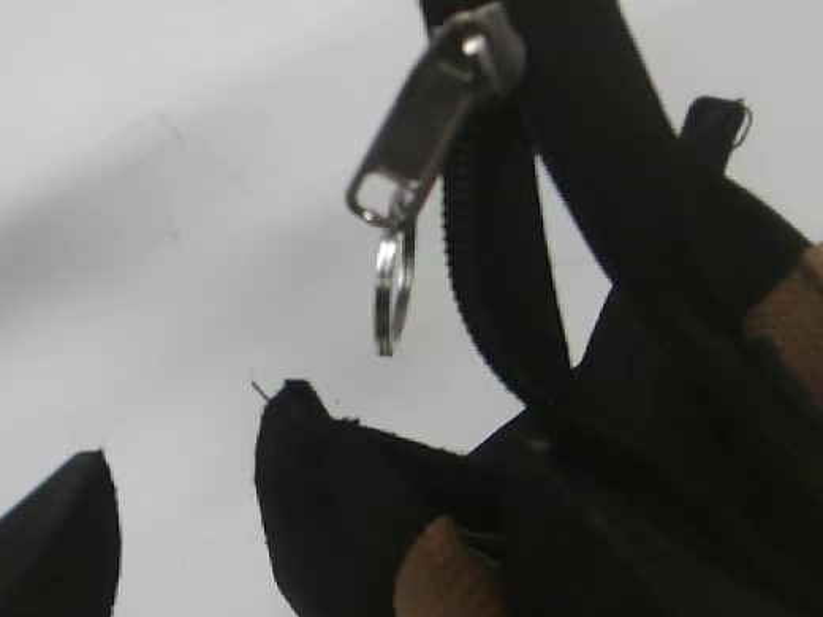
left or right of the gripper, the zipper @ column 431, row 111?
right
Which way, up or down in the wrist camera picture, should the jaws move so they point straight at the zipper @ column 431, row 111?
up
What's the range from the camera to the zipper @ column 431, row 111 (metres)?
0.087
